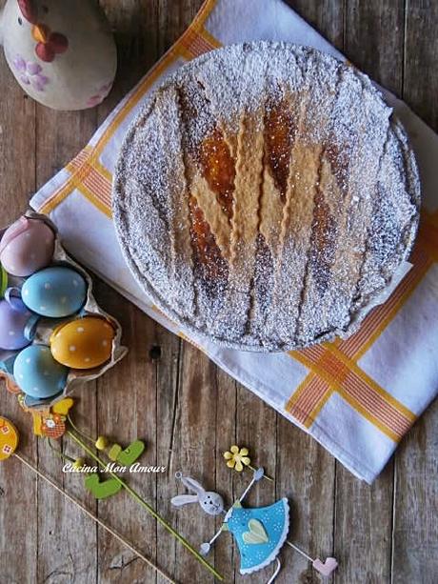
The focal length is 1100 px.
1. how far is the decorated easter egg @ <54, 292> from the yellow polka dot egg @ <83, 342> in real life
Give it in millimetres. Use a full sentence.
The straight-line distance between the yellow polka dot egg @ <83, 342> and the decorated easter egg @ <54, 292> is 50 mm.
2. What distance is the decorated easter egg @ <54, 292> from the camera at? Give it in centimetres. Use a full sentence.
The decorated easter egg @ <54, 292> has a depth from the camera of 94.8 cm.
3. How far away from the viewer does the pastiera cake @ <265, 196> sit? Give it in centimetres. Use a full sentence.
In camera coordinates, the pastiera cake @ <265, 196> has a depth of 93.0 cm.
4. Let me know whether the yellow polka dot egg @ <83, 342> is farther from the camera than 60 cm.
Yep.
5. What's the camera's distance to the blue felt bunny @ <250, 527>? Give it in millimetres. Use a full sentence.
The blue felt bunny @ <250, 527> is at a depth of 1017 mm.
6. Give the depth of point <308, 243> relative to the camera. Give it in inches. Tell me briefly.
The camera sees point <308, 243> at a depth of 36.6 in.
